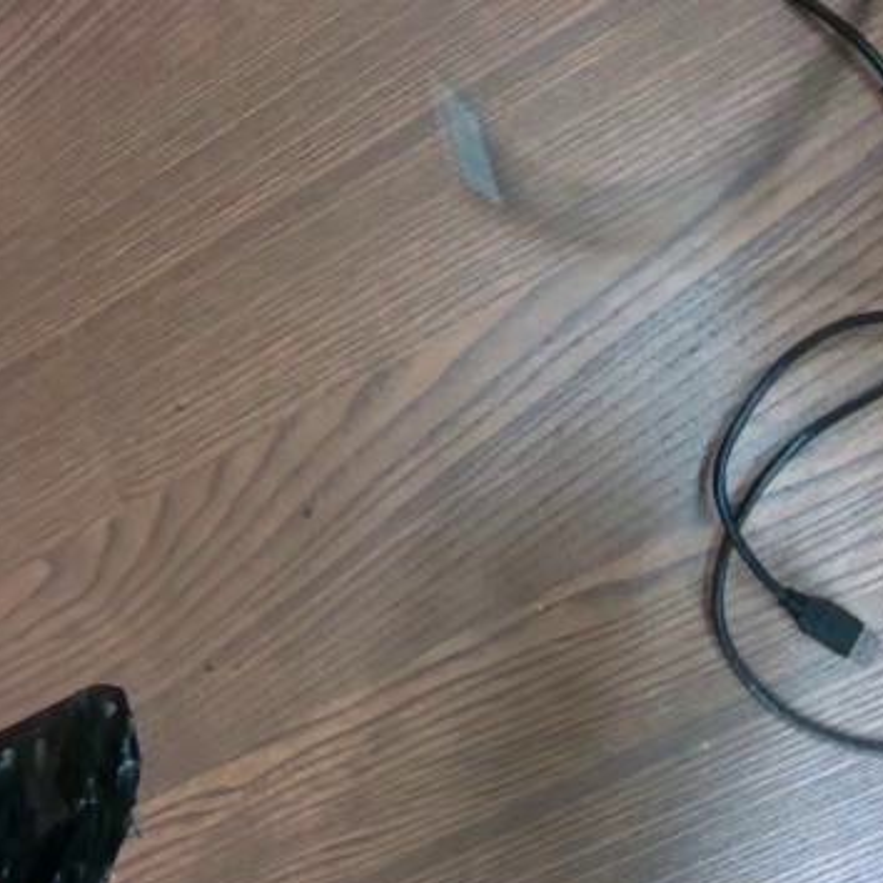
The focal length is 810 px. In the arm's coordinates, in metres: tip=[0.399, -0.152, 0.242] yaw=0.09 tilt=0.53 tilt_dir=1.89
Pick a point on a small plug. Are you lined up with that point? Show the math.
Small plug: pixel (824, 619)
Going straight down, the gripper lands at: (617, 568)
Gap right in the picture ~ 0.083 m
Gap up in the picture ~ -0.019 m
Picture right, in the arm's axes = (cos(yaw), sin(yaw)) = (cos(0.09), sin(0.09)) = (0.996, 0.090)
Picture up, in the arm's axes = (-sin(yaw), cos(yaw)) = (-0.090, 0.996)
Move = gap right * picture right + gap up * picture up = 0.083 * (0.996, 0.090) + (-0.019) * (-0.090, 0.996) = (0.084, -0.011) m
Goal = tip + move = (0.399, -0.152) + (0.084, -0.011) = (0.483, -0.163) m
Distance to move = sqrt(0.084**2 + (-0.011)**2) = 0.085 m
Lined up (within 0.02 m)? 0.085 >= 0.02, so no
